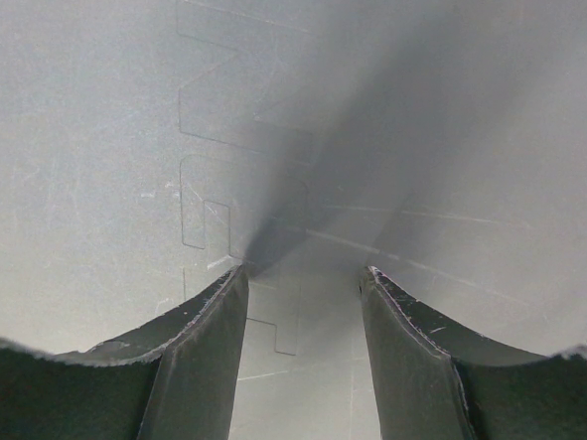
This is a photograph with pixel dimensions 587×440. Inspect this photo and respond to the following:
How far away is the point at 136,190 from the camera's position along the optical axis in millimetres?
148

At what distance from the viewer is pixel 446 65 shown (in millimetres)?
127

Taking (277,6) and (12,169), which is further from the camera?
(12,169)

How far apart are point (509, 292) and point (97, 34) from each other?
176 millimetres

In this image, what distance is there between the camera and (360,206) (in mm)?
143

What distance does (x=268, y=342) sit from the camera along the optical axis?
6.44 inches

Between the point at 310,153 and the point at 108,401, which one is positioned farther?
the point at 310,153

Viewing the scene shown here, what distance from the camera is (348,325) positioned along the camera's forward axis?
15.8 centimetres

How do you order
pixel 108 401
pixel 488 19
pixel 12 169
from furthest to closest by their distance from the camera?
pixel 12 169, pixel 488 19, pixel 108 401

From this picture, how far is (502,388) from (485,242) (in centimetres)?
11.0

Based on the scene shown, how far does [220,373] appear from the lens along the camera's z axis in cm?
10.3

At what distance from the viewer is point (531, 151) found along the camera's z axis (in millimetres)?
132

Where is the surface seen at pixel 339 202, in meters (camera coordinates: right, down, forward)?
(0.017, -0.007, 0.143)

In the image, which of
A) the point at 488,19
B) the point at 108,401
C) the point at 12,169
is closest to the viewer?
the point at 108,401

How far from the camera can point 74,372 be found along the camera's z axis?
0.144ft

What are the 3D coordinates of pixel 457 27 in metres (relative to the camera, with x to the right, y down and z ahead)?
(0.052, -0.062, 0.123)

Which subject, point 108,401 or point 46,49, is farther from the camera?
point 46,49

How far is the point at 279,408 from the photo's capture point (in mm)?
173

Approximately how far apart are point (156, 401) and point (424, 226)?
0.367 feet

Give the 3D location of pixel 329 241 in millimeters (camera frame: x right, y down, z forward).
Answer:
(14, 8, 148)

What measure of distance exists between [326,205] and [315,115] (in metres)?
0.03

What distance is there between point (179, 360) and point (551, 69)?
140 millimetres

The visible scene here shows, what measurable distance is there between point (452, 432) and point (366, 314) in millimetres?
77
